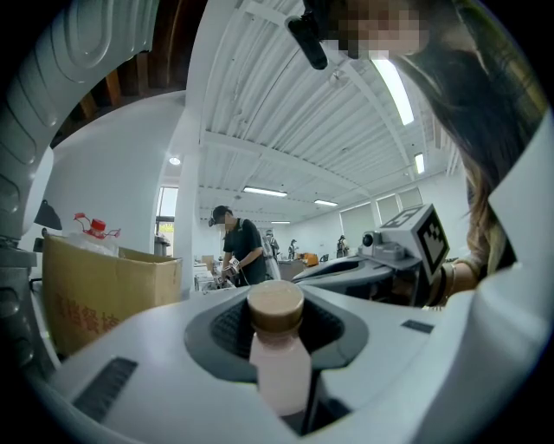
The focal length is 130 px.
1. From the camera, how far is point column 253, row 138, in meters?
Roughly 1.901 m.
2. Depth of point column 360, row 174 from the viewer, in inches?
Roughly 123.8 in.
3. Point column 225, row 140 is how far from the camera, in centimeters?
Roughly 172.1 cm.
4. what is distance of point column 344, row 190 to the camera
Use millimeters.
Roughly 4083 mm.
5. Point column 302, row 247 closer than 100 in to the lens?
No.
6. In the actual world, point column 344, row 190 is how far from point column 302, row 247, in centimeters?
Roughly 297.6 cm.
